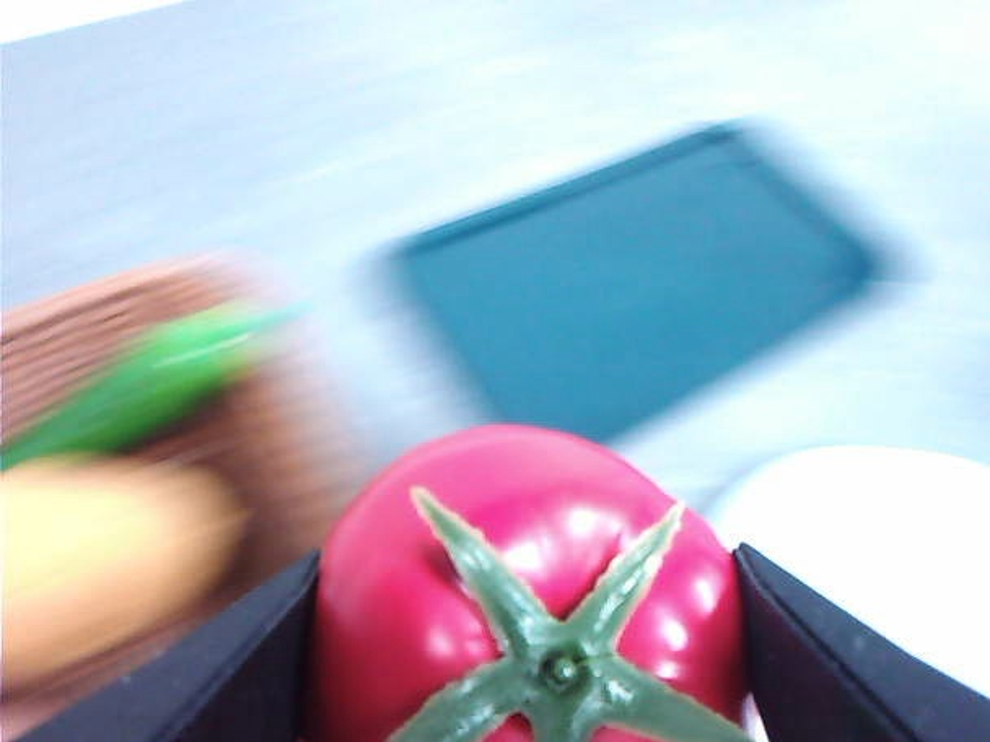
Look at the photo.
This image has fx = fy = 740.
Prompt: Under 5 centimetres from my fingertips to the tomato seen at (x=530, y=611)?
Response: yes

